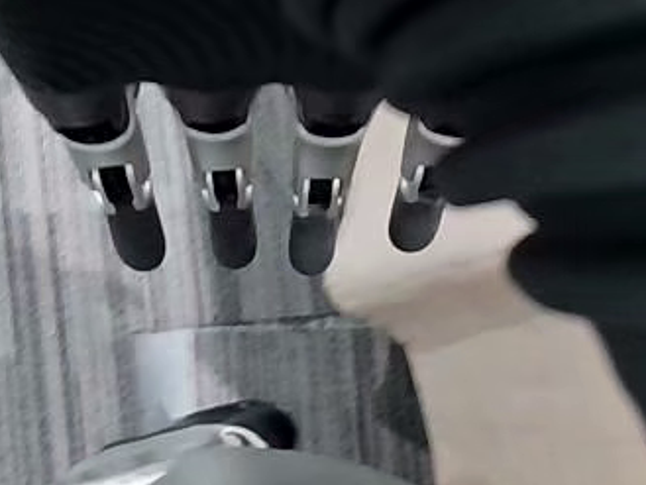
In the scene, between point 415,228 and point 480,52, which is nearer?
point 480,52

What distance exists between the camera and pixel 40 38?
0.078 m

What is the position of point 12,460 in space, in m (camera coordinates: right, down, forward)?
(-0.272, 0.191, 0.476)

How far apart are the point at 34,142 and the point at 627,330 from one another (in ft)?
1.950

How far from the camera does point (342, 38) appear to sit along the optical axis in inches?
2.76

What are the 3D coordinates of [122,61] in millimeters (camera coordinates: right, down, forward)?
(-28, -25, 83)

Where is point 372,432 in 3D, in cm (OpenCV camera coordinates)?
(4.7, 18.1, 55.5)

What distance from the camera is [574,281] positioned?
0.070 meters

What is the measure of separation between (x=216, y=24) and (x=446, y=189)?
0.034m

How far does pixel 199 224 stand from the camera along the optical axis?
569mm

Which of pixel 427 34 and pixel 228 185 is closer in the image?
pixel 427 34

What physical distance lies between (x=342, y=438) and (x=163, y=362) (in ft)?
0.596

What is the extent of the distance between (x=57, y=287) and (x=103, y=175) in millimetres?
435

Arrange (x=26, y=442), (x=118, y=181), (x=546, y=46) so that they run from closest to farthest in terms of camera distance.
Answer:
(x=546, y=46), (x=118, y=181), (x=26, y=442)

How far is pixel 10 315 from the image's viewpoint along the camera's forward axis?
1.669ft

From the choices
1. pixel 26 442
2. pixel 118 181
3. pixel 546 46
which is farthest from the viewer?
pixel 26 442

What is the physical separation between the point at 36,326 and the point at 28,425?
8.9cm

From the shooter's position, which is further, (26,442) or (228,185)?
(26,442)

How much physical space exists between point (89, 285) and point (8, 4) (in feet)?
1.625

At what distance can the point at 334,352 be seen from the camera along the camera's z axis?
564 mm

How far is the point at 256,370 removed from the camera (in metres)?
0.540

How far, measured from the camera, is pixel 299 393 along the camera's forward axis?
1.785 ft

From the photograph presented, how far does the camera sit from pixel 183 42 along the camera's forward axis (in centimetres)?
7.8
